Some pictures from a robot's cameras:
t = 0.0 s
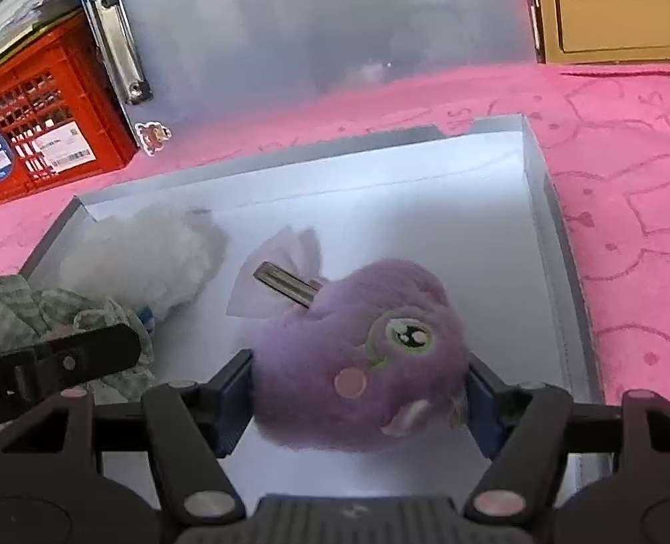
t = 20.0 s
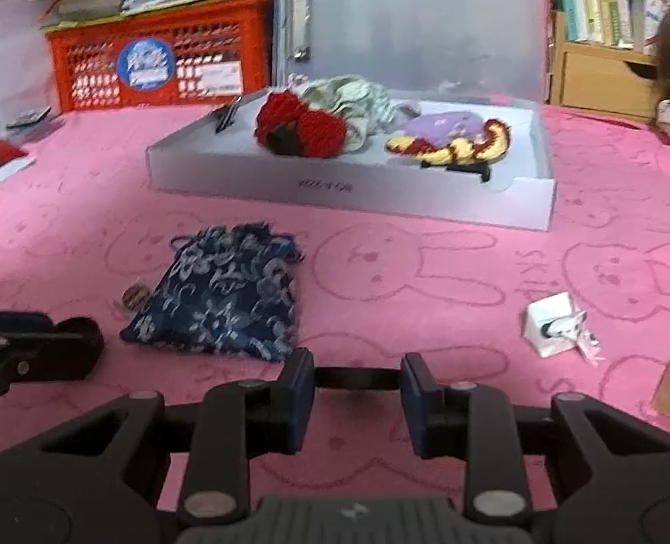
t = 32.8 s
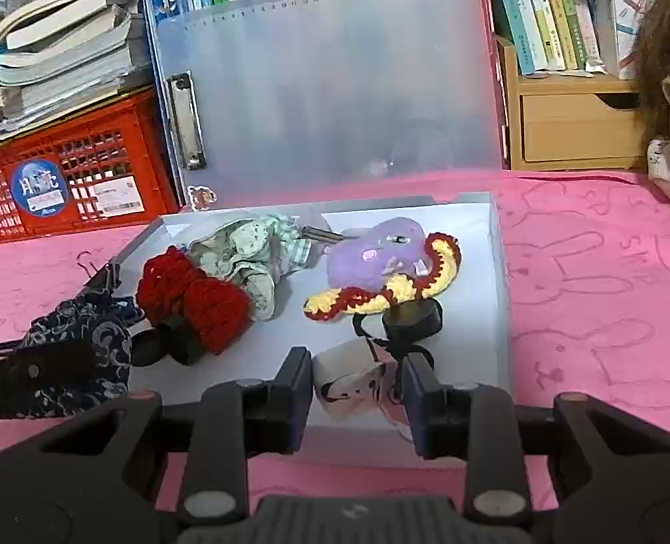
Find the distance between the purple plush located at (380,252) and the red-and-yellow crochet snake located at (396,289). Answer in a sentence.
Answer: The segment joining the purple plush located at (380,252) and the red-and-yellow crochet snake located at (396,289) has a length of 3.0 centimetres.
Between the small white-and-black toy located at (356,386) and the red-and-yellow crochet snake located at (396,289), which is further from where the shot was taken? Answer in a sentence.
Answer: Depth comparison of the red-and-yellow crochet snake located at (396,289) and the small white-and-black toy located at (356,386): the farther is the red-and-yellow crochet snake.
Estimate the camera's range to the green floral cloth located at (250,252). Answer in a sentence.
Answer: The photo places the green floral cloth located at (250,252) at a depth of 33.2 centimetres.
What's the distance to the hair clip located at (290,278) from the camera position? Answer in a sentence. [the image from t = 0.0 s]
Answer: Looking through the camera, the hair clip located at (290,278) is about 21.8 centimetres away.
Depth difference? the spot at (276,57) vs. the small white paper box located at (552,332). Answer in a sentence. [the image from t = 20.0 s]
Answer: Along the depth axis, the spot at (276,57) lies beyond the small white paper box located at (552,332) by 42.2 centimetres.
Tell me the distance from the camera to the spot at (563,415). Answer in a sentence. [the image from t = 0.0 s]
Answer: Along the camera's viewing axis, the spot at (563,415) is 8.0 centimetres out.
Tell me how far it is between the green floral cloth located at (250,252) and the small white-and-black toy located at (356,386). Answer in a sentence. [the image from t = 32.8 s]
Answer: As the crow flies, the green floral cloth located at (250,252) to the small white-and-black toy located at (356,386) is 20.9 centimetres.
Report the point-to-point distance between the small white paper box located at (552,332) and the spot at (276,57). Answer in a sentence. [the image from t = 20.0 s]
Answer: As the crow flies, the small white paper box located at (552,332) to the spot at (276,57) is 55.3 centimetres.
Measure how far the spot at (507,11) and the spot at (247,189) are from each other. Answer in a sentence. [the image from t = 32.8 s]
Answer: The 3D distance between the spot at (507,11) and the spot at (247,189) comes to 33.1 centimetres.
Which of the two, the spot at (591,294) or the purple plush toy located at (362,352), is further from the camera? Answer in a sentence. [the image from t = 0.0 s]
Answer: Checking the spot at (591,294) against the purple plush toy located at (362,352), the farther from the camera turns out to be the spot at (591,294).
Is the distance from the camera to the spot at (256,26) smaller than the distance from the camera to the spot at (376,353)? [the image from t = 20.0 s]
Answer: No
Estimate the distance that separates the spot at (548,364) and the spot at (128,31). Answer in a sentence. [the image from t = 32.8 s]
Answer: In the real scene, the spot at (548,364) and the spot at (128,31) are separated by 47.4 centimetres, point to point.
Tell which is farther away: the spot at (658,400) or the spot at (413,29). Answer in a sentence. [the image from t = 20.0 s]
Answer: As for the spot at (658,400) and the spot at (413,29), the farther away is the spot at (413,29).
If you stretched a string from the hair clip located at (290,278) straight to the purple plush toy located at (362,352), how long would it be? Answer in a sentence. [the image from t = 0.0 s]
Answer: The vector from the hair clip located at (290,278) to the purple plush toy located at (362,352) has a length of 9.9 centimetres.
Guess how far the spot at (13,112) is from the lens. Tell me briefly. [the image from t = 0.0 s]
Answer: The scene depth at the spot at (13,112) is 39.3 centimetres.
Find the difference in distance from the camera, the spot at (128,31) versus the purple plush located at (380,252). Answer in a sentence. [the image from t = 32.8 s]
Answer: Along the optical axis, the spot at (128,31) is offset behind the purple plush located at (380,252) by 10.4 centimetres.
